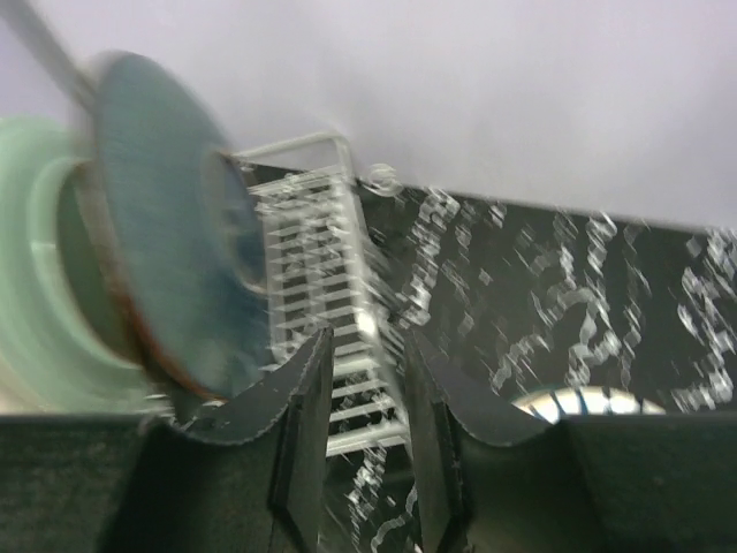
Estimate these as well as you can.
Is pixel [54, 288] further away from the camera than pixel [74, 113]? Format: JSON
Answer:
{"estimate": false}
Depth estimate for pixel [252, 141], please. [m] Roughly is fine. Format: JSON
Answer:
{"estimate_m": 0.70}
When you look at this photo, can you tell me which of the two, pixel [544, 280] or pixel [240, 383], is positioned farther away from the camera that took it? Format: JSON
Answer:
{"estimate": "pixel [544, 280]"}
